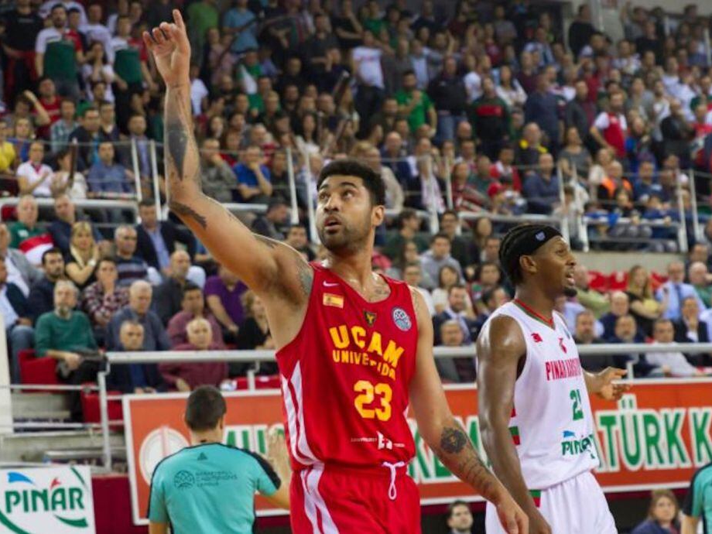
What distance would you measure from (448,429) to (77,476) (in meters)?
5.80

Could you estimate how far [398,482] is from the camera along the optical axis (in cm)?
597

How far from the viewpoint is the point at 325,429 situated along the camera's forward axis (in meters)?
5.85

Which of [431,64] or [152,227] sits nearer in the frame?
[152,227]

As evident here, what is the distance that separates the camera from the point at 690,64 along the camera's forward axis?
2641cm

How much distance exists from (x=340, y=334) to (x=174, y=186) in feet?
2.87

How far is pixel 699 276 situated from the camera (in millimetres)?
18755

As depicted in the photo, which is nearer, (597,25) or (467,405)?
(467,405)

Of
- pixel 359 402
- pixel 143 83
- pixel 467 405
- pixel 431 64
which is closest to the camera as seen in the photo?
pixel 359 402

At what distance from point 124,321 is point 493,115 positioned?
9.84 metres

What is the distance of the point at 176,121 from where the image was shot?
5.48m

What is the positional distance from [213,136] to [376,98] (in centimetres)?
346

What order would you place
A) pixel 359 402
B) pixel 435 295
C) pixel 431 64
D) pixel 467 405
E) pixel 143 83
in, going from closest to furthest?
pixel 359 402 → pixel 467 405 → pixel 435 295 → pixel 143 83 → pixel 431 64

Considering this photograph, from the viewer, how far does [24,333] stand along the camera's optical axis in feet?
42.9

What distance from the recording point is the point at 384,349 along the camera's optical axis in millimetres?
5958

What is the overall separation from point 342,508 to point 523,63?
18600 millimetres

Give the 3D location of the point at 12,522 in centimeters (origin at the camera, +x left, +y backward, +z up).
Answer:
(241, -1115, -179)

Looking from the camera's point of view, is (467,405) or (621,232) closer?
(467,405)

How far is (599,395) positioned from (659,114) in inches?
652

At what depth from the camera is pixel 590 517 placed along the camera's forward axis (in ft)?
24.4

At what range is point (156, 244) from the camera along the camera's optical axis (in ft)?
51.6

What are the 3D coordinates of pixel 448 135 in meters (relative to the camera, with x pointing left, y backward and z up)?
(-1.25, -21.54, 1.78)

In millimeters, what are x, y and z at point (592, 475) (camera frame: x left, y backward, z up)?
(-1130, -7627, -997)
